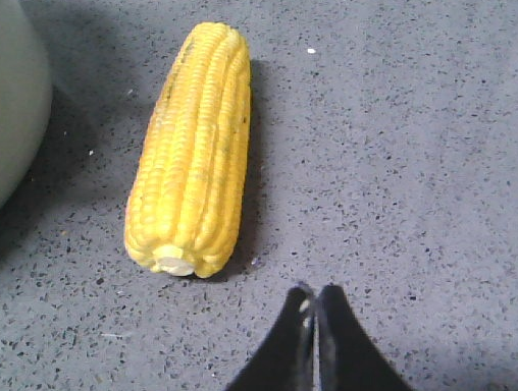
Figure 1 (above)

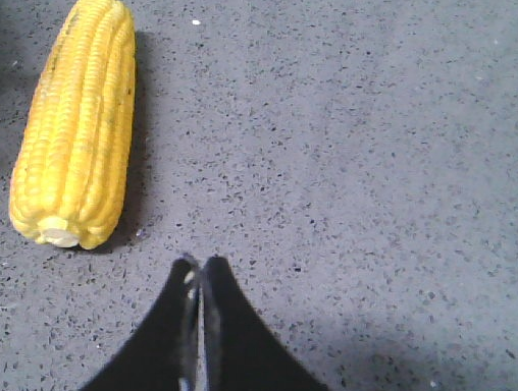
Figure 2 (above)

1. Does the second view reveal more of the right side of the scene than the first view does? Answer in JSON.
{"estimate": "yes"}
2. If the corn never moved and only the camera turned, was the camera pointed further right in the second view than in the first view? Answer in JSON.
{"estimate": "yes"}
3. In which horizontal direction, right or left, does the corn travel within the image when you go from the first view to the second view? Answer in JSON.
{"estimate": "left"}
